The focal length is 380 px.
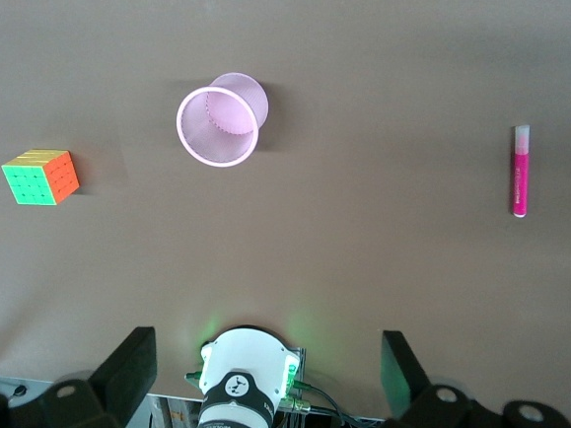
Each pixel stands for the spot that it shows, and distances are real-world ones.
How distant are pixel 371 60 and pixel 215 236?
34.3 centimetres

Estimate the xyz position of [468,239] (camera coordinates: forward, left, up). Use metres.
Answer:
(0.560, -0.272, -0.037)

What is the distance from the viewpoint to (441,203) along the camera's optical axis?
53.6 cm

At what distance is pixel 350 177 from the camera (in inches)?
20.86

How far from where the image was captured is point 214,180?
0.558 m

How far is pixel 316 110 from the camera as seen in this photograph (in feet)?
1.606

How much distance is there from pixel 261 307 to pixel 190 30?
44.8 cm

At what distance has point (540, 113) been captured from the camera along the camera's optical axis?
18.07 inches

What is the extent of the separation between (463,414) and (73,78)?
56.9 cm

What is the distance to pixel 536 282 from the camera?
0.584m

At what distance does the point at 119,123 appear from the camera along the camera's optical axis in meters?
0.528

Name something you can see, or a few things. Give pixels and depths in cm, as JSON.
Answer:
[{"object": "pink marker", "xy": [519, 170], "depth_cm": 48.7}, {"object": "colour cube", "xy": [39, 177], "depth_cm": 51.8}, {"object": "pink cup", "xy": [218, 125], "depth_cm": 50.8}]

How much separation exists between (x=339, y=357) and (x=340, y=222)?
0.297 meters

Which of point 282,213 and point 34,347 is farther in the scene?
point 34,347

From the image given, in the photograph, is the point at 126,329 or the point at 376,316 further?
the point at 126,329

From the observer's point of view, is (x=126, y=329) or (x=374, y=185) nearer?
(x=374, y=185)

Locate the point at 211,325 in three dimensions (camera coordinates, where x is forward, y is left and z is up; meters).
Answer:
(0.711, 0.137, -0.207)

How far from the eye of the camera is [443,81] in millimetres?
453
